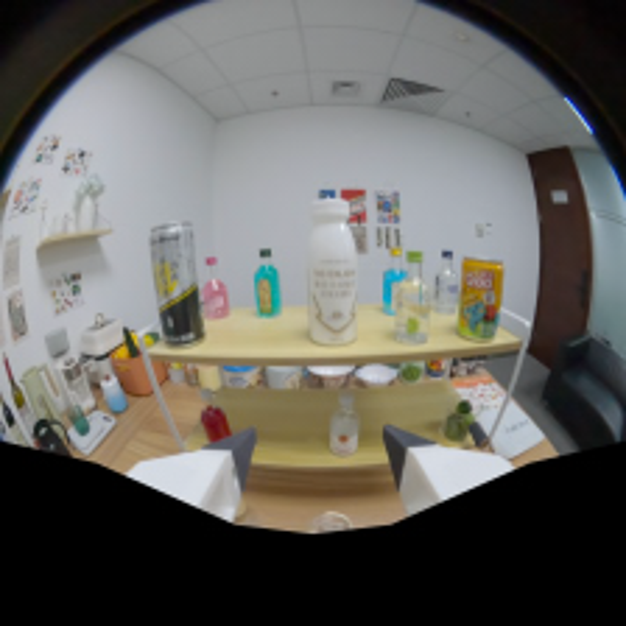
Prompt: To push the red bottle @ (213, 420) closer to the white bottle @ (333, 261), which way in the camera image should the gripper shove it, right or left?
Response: right

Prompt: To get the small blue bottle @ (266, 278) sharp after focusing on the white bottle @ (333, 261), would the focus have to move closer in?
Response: no

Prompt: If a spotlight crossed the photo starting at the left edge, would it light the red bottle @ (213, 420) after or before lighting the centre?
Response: before

